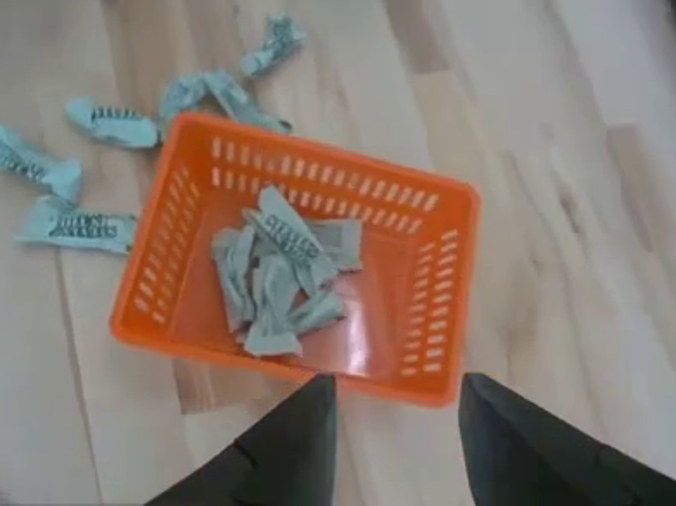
### Is the bin at (440, 270) less than 0.1 m away from the gripper tips or not?
[A] No [B] Yes
[A]

